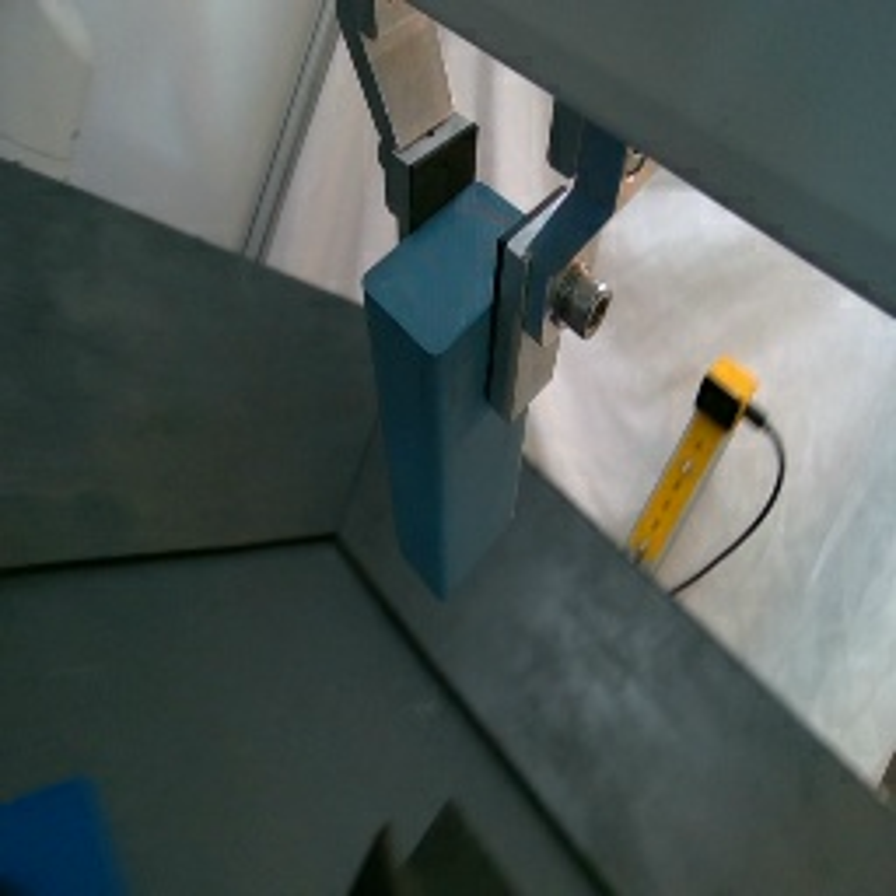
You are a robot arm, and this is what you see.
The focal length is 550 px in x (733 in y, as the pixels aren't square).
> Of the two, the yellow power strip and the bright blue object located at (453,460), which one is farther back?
Looking at the yellow power strip and the bright blue object located at (453,460), the one further back is the yellow power strip.
